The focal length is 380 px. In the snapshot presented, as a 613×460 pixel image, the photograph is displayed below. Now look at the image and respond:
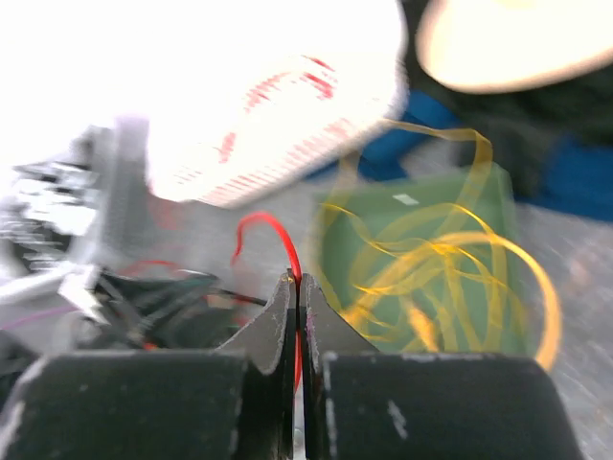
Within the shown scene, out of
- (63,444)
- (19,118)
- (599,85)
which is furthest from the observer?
(19,118)

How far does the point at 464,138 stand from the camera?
1.287 feet

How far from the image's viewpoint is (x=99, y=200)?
0.508 m

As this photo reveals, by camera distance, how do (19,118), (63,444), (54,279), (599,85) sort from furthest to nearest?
1. (19,118)
2. (54,279)
3. (599,85)
4. (63,444)

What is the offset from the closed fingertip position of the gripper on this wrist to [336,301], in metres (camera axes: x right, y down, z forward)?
(0.037, 0.057, 0.266)

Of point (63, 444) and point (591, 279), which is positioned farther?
point (591, 279)

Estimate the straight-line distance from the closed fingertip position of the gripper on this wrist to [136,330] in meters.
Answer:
0.261

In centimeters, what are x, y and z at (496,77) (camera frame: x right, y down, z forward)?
(17.7, -14.2, 34.2)

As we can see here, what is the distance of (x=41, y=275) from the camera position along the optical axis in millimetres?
502

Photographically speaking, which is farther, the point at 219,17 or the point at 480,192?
the point at 219,17

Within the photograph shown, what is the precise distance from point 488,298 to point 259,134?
0.375m

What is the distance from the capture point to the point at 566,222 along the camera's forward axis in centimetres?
35.7

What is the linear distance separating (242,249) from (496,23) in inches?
14.69

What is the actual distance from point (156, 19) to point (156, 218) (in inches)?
11.30

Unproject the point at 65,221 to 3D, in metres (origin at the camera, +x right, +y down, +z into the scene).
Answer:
(-0.327, -0.012, 0.507)

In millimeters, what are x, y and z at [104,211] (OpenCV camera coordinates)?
(-278, -27, 517)

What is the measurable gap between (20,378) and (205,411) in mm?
344

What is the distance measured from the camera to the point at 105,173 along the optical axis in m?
0.528

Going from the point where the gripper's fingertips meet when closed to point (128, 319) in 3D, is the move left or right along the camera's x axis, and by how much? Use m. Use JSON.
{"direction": "left", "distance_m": 0.166}

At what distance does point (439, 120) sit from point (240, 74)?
0.322 m

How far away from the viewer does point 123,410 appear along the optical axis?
3.1 cm

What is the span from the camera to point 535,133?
329 millimetres

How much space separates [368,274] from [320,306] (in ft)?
1.043

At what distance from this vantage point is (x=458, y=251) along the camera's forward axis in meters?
0.381

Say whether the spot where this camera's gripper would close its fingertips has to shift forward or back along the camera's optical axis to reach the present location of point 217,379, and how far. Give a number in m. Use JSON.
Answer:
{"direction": "back", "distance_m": 0.116}

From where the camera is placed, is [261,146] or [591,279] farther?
[261,146]

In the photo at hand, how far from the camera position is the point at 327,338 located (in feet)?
0.274
